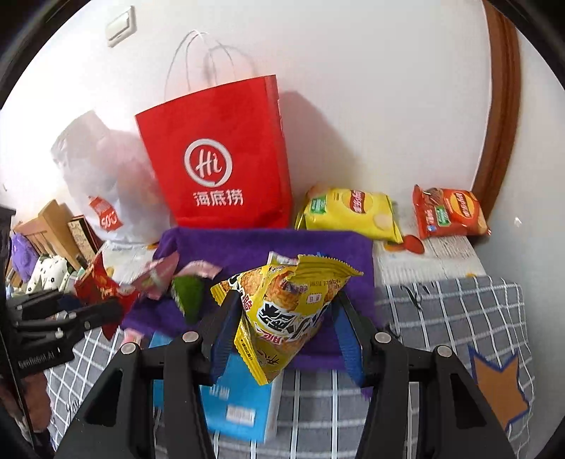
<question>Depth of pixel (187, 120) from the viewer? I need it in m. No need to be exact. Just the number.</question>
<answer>0.26</answer>
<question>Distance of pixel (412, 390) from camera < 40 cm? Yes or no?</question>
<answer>yes</answer>
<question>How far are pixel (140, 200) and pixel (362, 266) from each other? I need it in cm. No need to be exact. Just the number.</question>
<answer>41</answer>
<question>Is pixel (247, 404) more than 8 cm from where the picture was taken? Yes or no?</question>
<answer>yes</answer>
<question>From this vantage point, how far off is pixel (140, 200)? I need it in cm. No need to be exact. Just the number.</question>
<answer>35</answer>
